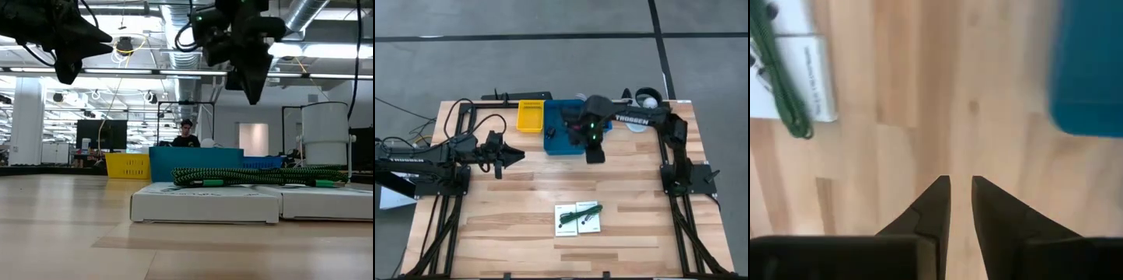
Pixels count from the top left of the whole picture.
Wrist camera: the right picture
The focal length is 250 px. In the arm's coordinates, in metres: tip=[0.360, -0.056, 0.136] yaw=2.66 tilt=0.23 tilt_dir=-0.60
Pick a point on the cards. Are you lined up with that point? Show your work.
Cards: at (812, 76)
Where the gripper would land: (983, 112)
Error right in the image ≈ -0.169 m
Error up in the image ≈ 0.032 m
Image right, in the arm's axes = (cos(yaw), sin(yaw)) = (cos(2.66), sin(2.66)) = (-0.886, 0.463)
Image up, in the arm's axes = (-sin(yaw), cos(yaw)) = (-0.463, -0.886)
Move = error right × image right + error up × image up = -0.169 × (-0.886, 0.463) + 0.032 × (-0.463, -0.886) = (0.135, -0.107) m
New position = tip + move = (0.360, -0.056) + (0.135, -0.107) = (0.495, -0.163) m
Length of the move = √(0.135² + (-0.107)²) = 0.172 m
Lined up (within 0.02 m)? 0.172 ≥ 0.02, so no
